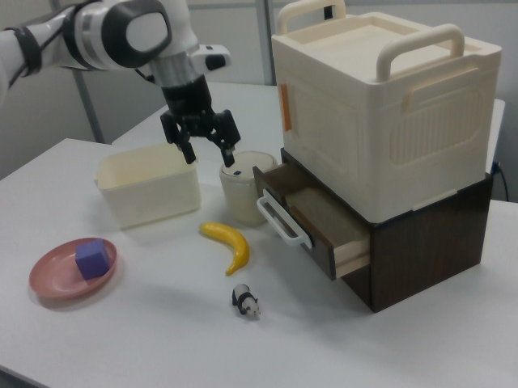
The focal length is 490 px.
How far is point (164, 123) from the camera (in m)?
0.88
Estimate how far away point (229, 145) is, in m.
0.83
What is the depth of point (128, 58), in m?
0.68
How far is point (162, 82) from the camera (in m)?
0.78
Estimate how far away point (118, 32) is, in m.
0.66
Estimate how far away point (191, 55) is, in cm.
76.5
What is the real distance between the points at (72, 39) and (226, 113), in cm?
25.7
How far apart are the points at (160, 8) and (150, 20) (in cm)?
3.3
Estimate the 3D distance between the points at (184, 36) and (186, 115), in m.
0.13
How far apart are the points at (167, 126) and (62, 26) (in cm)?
24.4
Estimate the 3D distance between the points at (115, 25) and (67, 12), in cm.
11.3
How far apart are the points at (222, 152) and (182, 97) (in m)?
0.12
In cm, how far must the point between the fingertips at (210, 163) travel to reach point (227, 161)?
5.1
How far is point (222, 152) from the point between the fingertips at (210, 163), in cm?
5.9
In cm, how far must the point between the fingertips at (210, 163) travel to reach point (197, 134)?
6.8
